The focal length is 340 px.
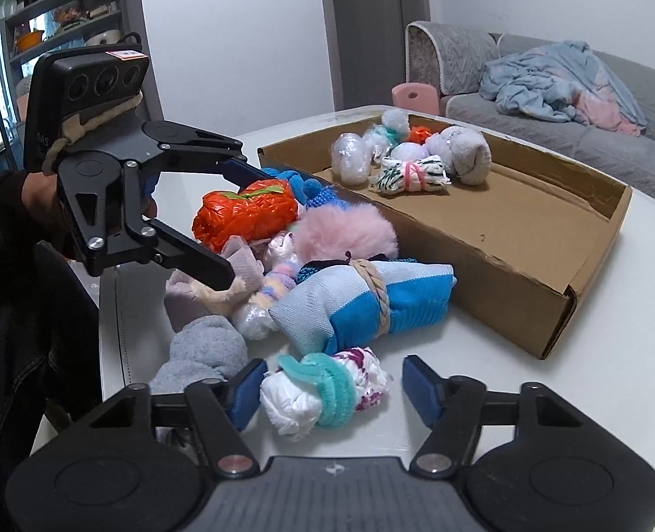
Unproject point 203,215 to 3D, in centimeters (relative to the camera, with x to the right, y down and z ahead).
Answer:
(-6.7, -2.8, 17.4)

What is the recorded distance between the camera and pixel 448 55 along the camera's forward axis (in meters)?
1.02

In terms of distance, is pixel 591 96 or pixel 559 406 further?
pixel 591 96

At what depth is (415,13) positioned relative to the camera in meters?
1.36

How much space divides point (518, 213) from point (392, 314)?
0.567 feet

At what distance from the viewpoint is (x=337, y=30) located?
1276 mm

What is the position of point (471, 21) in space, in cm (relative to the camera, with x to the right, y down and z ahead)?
(69.7, -124.5, 124.0)

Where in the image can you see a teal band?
(323, 398)

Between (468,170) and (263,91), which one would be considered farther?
(263,91)

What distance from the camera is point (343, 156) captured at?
0.976ft

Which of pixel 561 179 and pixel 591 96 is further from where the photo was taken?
pixel 591 96

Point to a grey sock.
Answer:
[205, 355]

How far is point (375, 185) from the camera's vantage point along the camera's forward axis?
11.24 inches

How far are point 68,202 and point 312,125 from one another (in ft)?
1.58

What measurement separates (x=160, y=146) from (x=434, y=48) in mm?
1189

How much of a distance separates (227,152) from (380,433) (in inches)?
7.94

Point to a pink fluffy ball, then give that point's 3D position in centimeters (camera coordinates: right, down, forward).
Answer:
(350, 233), at (1.2, -1.7, 17.6)

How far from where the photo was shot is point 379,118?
36.3 centimetres

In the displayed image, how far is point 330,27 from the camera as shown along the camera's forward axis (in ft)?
3.80

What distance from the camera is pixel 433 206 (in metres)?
0.26

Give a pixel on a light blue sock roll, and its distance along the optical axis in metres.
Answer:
(363, 305), 0.143 metres
